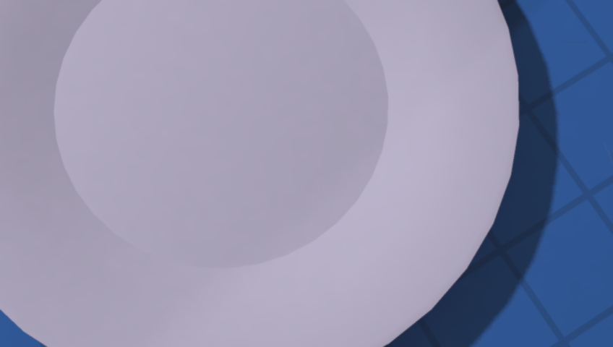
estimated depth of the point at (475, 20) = 47 centimetres
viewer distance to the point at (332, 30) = 48 centimetres
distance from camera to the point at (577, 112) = 48 centimetres
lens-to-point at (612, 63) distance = 48 centimetres
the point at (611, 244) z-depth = 46 centimetres
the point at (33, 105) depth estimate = 47 centimetres
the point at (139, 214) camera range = 46 centimetres
